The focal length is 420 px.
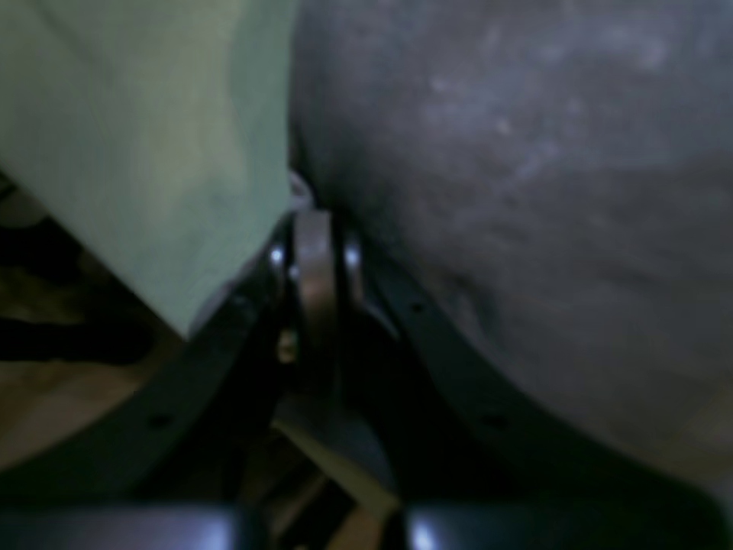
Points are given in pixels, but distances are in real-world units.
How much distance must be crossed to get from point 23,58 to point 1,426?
131.6cm

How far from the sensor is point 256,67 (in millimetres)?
161

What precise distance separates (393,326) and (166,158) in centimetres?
13.1

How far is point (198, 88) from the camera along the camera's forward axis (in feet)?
0.54

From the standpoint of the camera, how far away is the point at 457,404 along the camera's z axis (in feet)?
0.20

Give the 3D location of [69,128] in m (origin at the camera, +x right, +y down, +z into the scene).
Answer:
(-0.131, -0.065, 0.173)

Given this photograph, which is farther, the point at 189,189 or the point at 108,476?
the point at 189,189

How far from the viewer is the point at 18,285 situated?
1.09 m

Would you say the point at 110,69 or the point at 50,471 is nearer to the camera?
the point at 50,471

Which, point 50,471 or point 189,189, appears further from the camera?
point 189,189

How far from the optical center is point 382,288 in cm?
8.9

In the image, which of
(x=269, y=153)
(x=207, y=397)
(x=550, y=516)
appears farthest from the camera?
(x=269, y=153)

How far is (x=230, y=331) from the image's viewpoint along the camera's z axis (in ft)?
0.25

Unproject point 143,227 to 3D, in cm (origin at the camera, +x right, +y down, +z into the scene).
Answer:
(-9.0, -1.9, 16.2)

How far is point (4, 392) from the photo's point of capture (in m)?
1.06

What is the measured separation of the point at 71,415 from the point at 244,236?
1195 millimetres

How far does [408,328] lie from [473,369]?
0.046 ft

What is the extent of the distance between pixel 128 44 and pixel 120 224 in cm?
8.0

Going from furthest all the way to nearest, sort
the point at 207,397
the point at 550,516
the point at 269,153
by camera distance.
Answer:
the point at 269,153 > the point at 207,397 > the point at 550,516

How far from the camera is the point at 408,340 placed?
0.248ft

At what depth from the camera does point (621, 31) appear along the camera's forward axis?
13.3 centimetres

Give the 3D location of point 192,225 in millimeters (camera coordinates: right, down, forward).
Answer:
(-69, -19, 159)

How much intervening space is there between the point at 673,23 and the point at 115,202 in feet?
0.66
